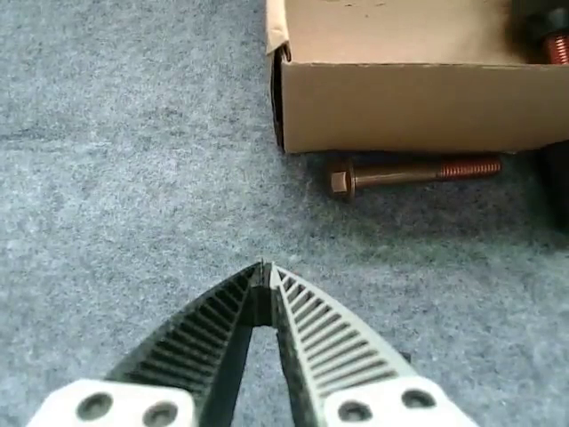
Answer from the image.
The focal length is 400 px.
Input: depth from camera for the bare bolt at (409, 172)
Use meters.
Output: 0.15 metres
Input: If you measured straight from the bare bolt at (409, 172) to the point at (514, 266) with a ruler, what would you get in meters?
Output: 0.05 metres
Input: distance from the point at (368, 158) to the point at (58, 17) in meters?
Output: 0.15 metres
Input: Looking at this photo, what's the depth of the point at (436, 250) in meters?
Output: 0.15 metres
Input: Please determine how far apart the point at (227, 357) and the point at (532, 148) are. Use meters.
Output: 0.14 metres
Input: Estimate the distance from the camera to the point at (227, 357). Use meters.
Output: 0.09 metres
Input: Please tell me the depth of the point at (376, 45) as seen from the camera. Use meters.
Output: 0.17 metres
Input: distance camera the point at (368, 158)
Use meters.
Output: 0.16 metres
